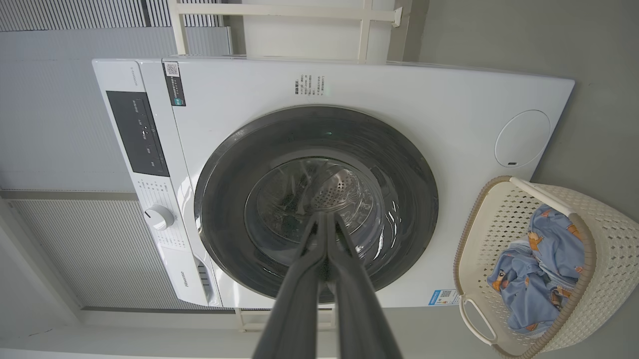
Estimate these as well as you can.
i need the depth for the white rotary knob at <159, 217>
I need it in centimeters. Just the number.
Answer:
48.8
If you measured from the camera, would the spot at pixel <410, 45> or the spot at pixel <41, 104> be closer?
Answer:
spot at pixel <410, 45>
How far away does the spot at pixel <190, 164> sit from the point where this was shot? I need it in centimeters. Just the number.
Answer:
44.2
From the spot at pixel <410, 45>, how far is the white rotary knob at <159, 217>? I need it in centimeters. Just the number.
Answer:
106.9
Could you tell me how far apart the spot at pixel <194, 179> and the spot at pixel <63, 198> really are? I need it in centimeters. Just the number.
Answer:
156.0
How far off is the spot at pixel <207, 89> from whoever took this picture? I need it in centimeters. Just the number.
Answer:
38.0
